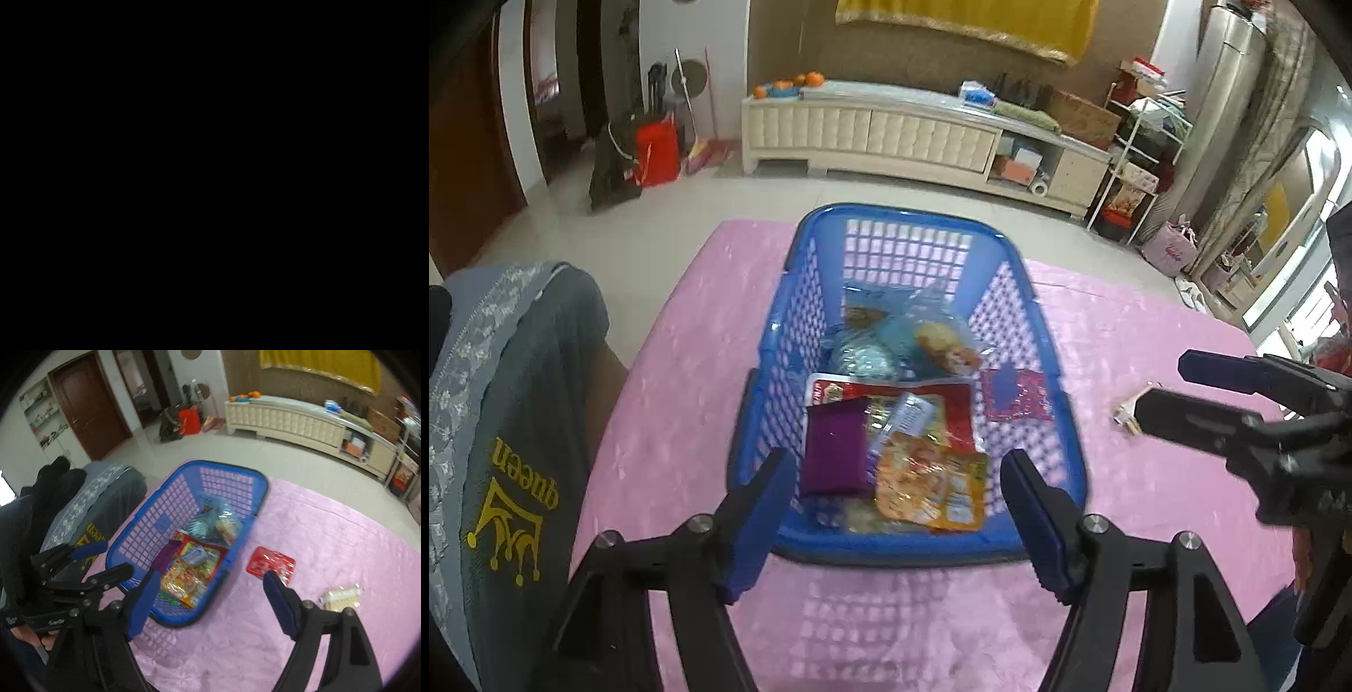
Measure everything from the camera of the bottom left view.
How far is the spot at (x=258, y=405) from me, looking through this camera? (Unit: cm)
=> about 104.4 cm
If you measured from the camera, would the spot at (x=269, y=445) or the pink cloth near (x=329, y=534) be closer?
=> the pink cloth near (x=329, y=534)
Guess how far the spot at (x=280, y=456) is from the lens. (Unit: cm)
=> about 112.6 cm
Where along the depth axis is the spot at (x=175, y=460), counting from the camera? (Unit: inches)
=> about 55.1 in
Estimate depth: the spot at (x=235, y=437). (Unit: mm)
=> about 1421 mm
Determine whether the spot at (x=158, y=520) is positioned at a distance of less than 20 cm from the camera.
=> no
